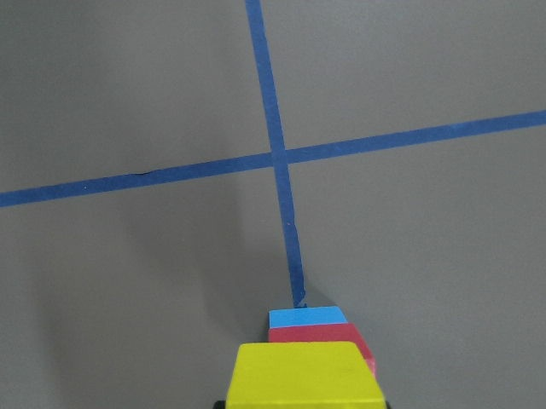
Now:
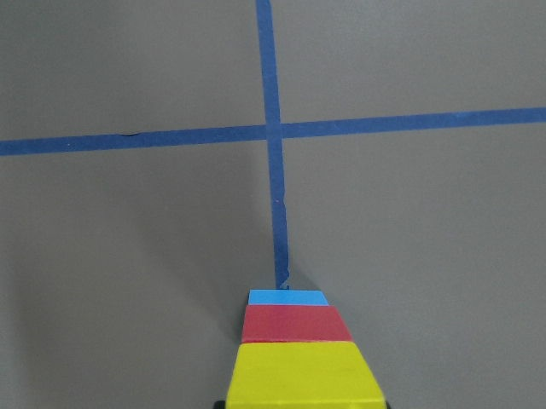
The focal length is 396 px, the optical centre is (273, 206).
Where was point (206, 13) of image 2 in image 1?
[205, 51]
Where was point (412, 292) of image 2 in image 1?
[425, 300]
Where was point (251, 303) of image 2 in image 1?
[272, 324]
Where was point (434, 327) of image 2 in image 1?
[450, 331]
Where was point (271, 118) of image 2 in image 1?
[276, 146]
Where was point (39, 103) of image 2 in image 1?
[54, 151]
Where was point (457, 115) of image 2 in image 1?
[454, 127]
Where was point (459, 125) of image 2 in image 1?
[456, 136]
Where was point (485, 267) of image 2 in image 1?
[493, 269]
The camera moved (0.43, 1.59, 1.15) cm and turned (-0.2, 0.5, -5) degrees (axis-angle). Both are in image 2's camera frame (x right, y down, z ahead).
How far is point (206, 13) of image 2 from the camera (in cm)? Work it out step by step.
Same point in image 1: (205, 51)
Lens distortion: small
Without the rotation = (205, 51) rotated by (0.2, -0.5, 5) degrees = (215, 44)
Parallax in y = 44 - 13 = 31 px
Pixels from centre = 44 - 206 = -162 px
Depth = (focal length × move down - pixels from centre × move ahead) / parallax = (396 × 1.59 - (-162) × 1.15) / 31 = (629.64 - (-186.3)) / 31 = 815.94 / 31 = 26.3 cm
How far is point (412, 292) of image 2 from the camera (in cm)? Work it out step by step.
Same point in image 1: (425, 300)
Lens distortion: small
Without the rotation = (425, 300) rotated by (0.2, -0.5, 5) degrees = (412, 311)
Parallax in y = 311 - 292 = 19 px
Pixels from centre = 311 - 206 = 105 px
Depth = (focal length × move down - pixels from centre × move ahead) / parallax = (396 × 1.59 - 105 × 1.15) / 19 = (629.64 - 120.75) / 19 = 508.89 / 19 = 26.8 cm
